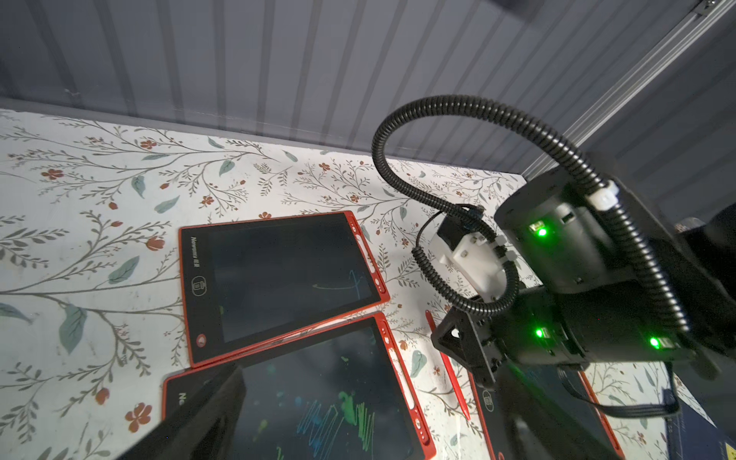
What does the tablet at (x=274, y=276) measure across?
14.0 cm
Need the tablet at (x=274, y=276)'s length.
22.3 cm
